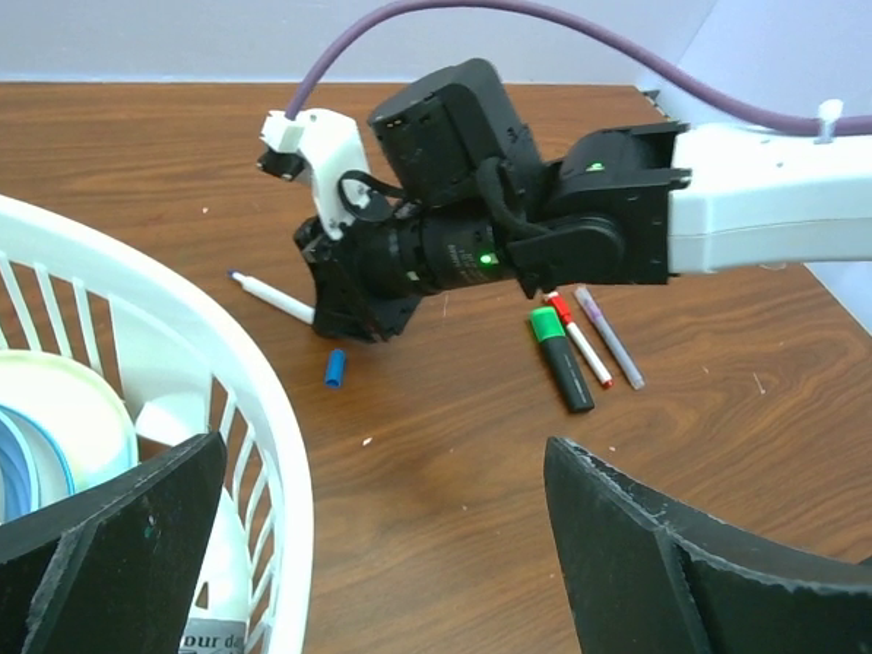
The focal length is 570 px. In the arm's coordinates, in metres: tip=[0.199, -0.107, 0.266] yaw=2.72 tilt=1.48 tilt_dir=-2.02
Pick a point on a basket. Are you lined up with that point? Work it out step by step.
Basket: at (285, 482)
Going straight down, the gripper lands at: (302, 635)
Gap right in the picture ~ -0.023 m
Gap up in the picture ~ 0.029 m
Picture right, in the arm's axes = (cos(yaw), sin(yaw)) = (cos(2.72), sin(2.72)) = (-0.912, 0.409)
Picture up, in the arm's axes = (-sin(yaw), cos(yaw)) = (-0.409, -0.912)
Move = gap right * picture right + gap up * picture up = -0.023 * (-0.912, 0.409) + 0.029 * (-0.409, -0.912) = (0.009, -0.036) m
Goal = tip + move = (0.199, -0.107) + (0.009, -0.036) = (0.208, -0.143) m
Distance to move = sqrt(0.009**2 + (-0.036)**2) = 0.037 m
Lined up (within 0.02 m)? 0.037 >= 0.02, so no
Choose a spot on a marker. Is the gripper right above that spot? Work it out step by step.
Marker: at (564, 365)
Going straight down, the gripper lands at: (302, 635)
Gap right in the picture ~ 0.207 m
Gap up in the picture ~ 0.224 m
Picture right, in the arm's axes = (cos(yaw), sin(yaw)) = (cos(2.72), sin(2.72)) = (-0.912, 0.409)
Picture up, in the arm's axes = (-sin(yaw), cos(yaw)) = (-0.409, -0.912)
Move = gap right * picture right + gap up * picture up = 0.207 * (-0.912, 0.409) + 0.224 * (-0.409, -0.912) = (-0.280, -0.120) m
Goal = tip + move = (0.199, -0.107) + (-0.280, -0.120) = (-0.081, -0.227) m
Distance to move = sqrt((-0.280)**2 + (-0.120)**2) = 0.305 m
Lined up (within 0.02 m)? 0.305 >= 0.02, so no
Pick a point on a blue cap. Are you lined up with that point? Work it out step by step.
Blue cap: at (335, 367)
Going straight down, the gripper lands at: (302, 635)
Gap right in the picture ~ 0.005 m
Gap up in the picture ~ 0.195 m
Picture right, in the arm's axes = (cos(yaw), sin(yaw)) = (cos(2.72), sin(2.72)) = (-0.912, 0.409)
Picture up, in the arm's axes = (-sin(yaw), cos(yaw)) = (-0.409, -0.912)
Move = gap right * picture right + gap up * picture up = 0.005 * (-0.912, 0.409) + 0.195 * (-0.409, -0.912) = (-0.084, -0.176) m
Goal = tip + move = (0.199, -0.107) + (-0.084, -0.176) = (0.115, -0.283) m
Distance to move = sqrt((-0.084)**2 + (-0.176)**2) = 0.195 m
Lined up (within 0.02 m)? 0.195 >= 0.02, so no
